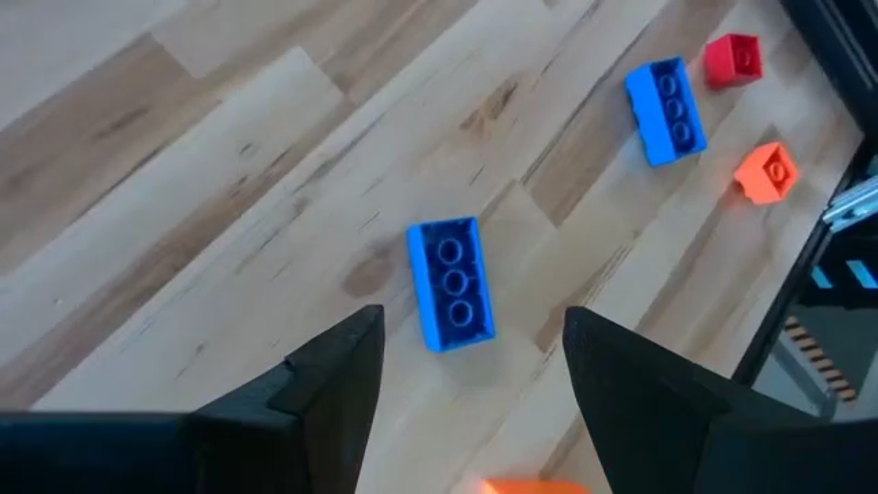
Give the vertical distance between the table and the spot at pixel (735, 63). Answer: about 1.9 cm
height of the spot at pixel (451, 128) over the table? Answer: about 0.0 cm
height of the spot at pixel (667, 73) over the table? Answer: about 2.0 cm
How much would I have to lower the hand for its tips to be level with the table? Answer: about 13.3 cm
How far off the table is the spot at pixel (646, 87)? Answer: about 1.7 cm
